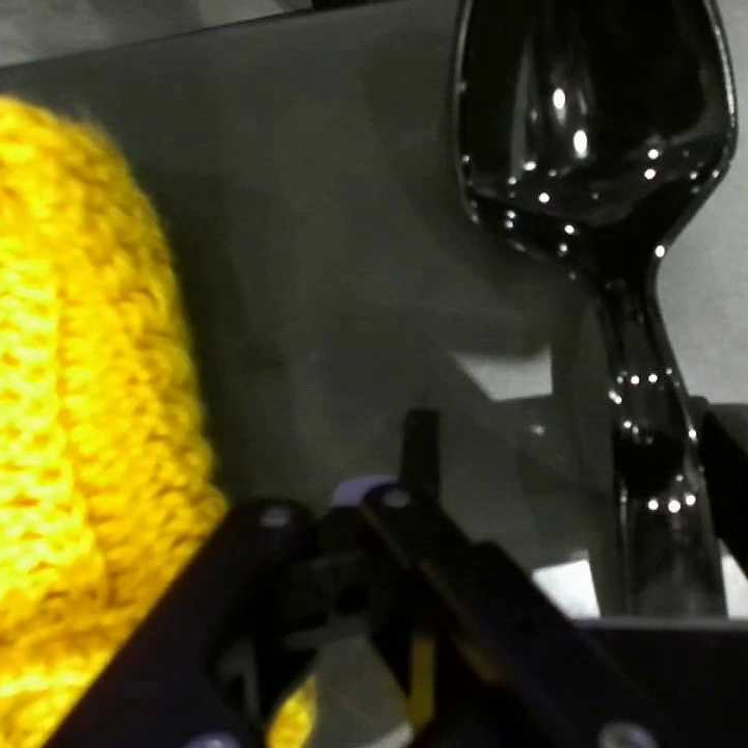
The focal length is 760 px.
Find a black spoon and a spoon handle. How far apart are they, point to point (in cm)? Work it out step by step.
Black spoon: at (593, 84), depth ≈ 14.6 cm
Spoon handle: at (668, 538), depth ≈ 15.5 cm
Offset across the image ≈ 9.1 cm
Depth offset = 15.5 - 14.6 = 0.9 cm
Straight-line distance = √(offset across the image² + depth offset²) = √(9.1² + 0.9²) = 9.1 cm
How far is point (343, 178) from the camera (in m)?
0.17
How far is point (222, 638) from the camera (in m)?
0.09
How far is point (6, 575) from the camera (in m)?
0.14
